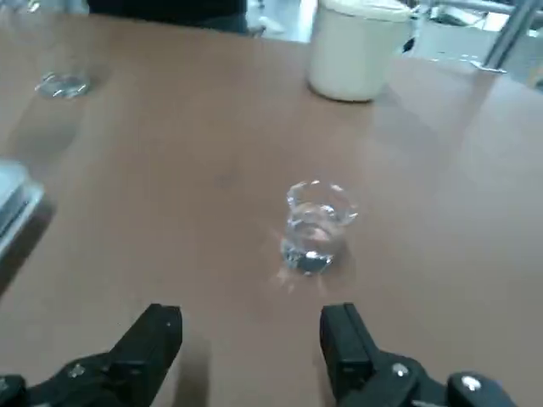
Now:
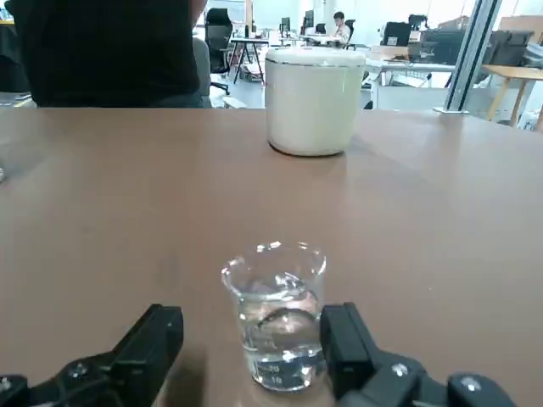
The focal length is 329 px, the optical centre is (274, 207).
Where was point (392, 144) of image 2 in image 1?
[419, 98]
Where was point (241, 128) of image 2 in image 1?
[282, 63]
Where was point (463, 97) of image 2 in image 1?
[503, 56]
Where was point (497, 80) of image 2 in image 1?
out of view
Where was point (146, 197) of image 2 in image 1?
[203, 121]
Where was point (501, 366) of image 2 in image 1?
[447, 275]
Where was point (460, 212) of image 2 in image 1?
[459, 169]
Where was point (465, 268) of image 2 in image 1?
[446, 212]
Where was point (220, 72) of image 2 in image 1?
out of view
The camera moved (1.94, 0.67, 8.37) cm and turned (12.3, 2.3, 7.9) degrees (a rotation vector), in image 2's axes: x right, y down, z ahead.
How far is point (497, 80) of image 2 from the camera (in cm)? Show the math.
Match in image 1: out of view, so can't triangulate
Estimated depth ≈ 261.5 cm
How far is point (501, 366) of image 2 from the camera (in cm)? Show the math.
Match in image 1: (447, 275)
Lens distortion: small
With the camera's turn undone = (447, 275) rotated by (-12.3, -2.3, -7.9) degrees = (453, 325)
Shift in x = 453 - 501 = -48 px
Pixels from centre = 453 - 274 = 179 px
Depth = (focal length * move right - pixels from centre * move ahead) / shift = (329 * 1.94 - 179 * 8.37) / (-48) = (638.26 - 1498.23) / (-48) = -859.97 / (-48) = 17.9 cm
